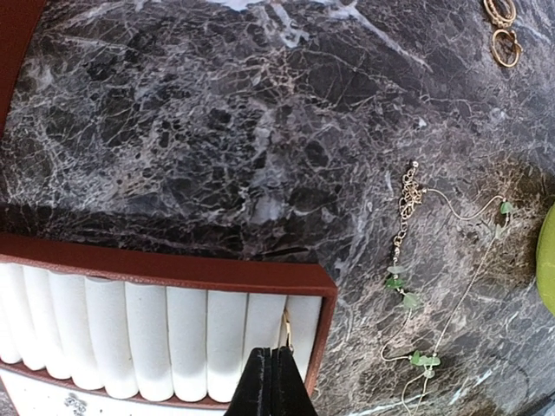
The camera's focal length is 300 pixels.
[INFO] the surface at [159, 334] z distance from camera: 3.7 in
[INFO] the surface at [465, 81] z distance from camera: 4.5 in
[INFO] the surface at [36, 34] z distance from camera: 3.4 in
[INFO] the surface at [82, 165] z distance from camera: 4.0 in
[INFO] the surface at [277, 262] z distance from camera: 4.7 in
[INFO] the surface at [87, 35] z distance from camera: 3.5 in
